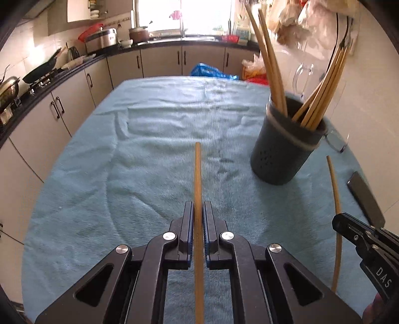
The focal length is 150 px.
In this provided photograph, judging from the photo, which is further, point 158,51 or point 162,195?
point 158,51

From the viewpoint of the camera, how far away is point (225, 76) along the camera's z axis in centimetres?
67.1

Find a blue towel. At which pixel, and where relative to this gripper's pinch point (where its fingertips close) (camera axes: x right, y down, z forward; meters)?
[149,140], offset (-0.079, -0.078, 0.109)

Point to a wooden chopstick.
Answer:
(197,175)

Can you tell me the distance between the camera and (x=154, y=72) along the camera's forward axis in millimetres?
1163

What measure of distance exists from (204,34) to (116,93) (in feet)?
5.040

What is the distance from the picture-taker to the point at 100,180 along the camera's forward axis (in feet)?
0.603

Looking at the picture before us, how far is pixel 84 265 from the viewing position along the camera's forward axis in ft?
0.357

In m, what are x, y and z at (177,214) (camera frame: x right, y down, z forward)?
(-0.023, 0.054, 0.165)

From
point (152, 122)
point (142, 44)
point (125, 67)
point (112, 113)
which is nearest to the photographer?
point (152, 122)

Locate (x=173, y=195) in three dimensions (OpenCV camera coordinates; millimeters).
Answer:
(-30, 35, 180)

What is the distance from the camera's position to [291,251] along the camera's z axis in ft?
0.446

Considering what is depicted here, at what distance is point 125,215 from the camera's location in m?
0.157

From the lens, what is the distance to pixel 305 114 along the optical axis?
0.529ft

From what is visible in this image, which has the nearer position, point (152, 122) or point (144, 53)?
point (152, 122)

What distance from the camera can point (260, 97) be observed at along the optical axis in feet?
1.243

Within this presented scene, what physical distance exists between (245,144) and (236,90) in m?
0.234

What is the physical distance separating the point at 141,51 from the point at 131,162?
132.8 cm

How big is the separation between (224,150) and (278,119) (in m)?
0.105
